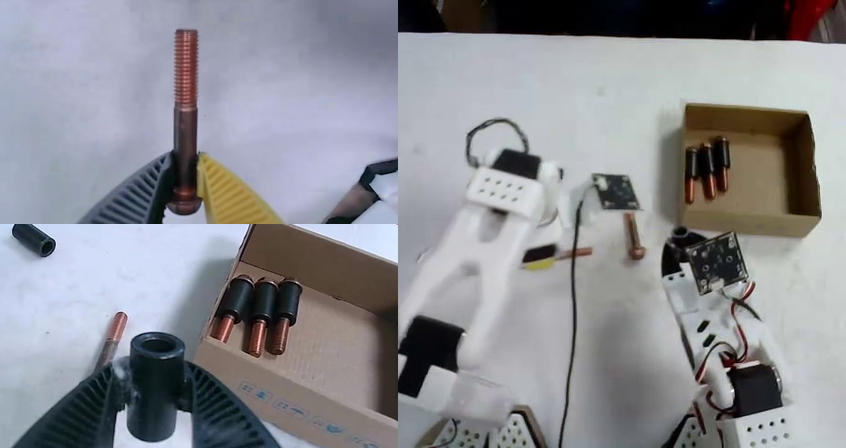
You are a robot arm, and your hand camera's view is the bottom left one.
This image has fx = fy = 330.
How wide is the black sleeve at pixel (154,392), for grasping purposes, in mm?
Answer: About 20 millimeters.
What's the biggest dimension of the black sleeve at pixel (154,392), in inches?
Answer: Probably 1.6 inches.
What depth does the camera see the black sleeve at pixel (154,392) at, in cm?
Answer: It's about 11.9 centimeters away.
